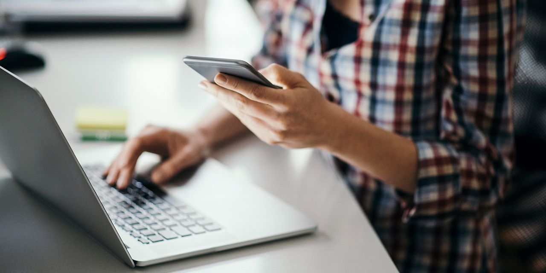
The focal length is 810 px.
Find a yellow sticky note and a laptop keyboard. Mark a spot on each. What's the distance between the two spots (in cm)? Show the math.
Yellow sticky note: pixel (101, 118), depth ≈ 137.4 cm
Laptop keyboard: pixel (148, 210), depth ≈ 107.3 cm
Difference in the image plane ≈ 18.0 cm
Depth difference = 137.4 - 107.3 = 30.1 cm
Total distance = sqrt(difference in the image plane^2 + depth difference^2) = sqrt(18.0^2 + 30.1^2) = 35.1 cm
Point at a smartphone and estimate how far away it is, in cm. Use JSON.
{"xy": [227, 68], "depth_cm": 99.3}
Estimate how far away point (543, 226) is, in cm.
140.1
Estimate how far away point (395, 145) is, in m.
1.217
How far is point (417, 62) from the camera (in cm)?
128.0
